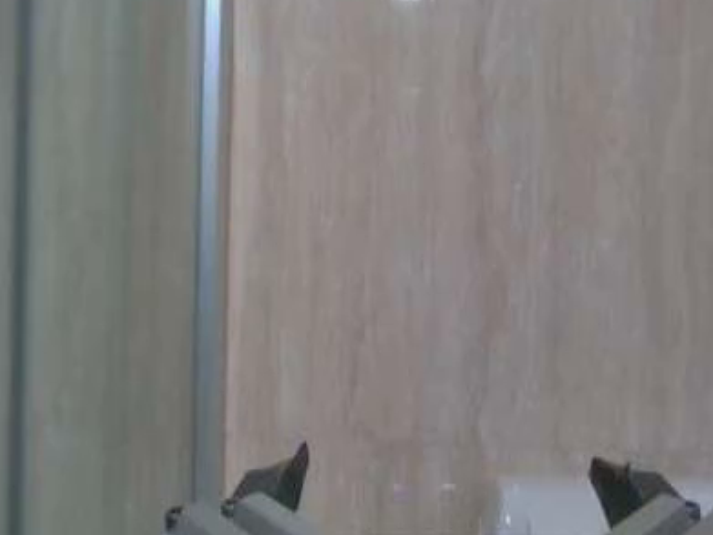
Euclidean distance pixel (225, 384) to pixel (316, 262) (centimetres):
18.3
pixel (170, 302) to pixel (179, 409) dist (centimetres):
10.8
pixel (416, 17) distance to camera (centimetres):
86.1
